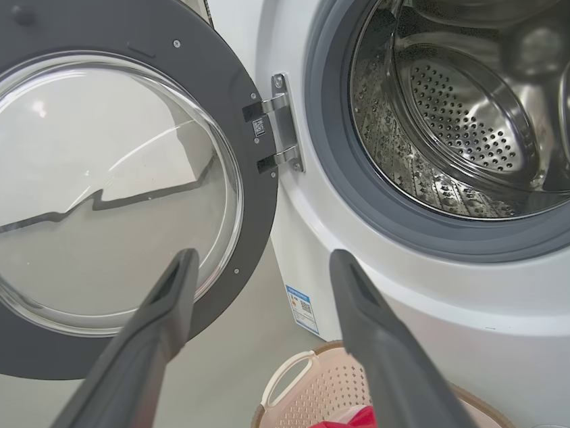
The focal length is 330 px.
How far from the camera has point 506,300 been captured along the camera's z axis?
357 mm

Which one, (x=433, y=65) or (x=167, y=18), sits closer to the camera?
(x=167, y=18)

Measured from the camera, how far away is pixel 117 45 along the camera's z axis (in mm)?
293

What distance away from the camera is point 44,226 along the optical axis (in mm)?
291

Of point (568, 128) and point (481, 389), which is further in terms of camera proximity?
point (568, 128)

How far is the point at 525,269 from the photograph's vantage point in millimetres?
331

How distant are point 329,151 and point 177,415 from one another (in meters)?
0.522

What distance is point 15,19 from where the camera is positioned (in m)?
0.242

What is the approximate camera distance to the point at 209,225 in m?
0.402

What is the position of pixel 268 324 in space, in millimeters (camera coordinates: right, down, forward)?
(-38, 240, 724)

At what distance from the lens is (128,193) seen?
332 millimetres

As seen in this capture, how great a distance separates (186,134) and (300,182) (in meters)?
0.189

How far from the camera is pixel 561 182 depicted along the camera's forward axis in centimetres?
55.2

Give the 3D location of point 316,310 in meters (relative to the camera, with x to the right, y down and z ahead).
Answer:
(0.054, 0.172, 0.604)

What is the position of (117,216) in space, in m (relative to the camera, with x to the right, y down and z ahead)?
(-0.176, 0.003, 0.331)

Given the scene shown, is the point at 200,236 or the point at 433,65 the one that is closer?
the point at 200,236

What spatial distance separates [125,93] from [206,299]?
260mm

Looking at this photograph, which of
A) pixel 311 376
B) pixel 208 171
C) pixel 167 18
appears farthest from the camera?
pixel 311 376

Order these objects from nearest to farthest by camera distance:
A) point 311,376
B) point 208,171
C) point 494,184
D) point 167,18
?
point 167,18, point 208,171, point 311,376, point 494,184

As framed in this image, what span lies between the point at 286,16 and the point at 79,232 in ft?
1.050

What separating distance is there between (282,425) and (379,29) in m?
0.593

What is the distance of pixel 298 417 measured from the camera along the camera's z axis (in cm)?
45.2

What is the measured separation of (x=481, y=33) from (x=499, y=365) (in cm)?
46.2
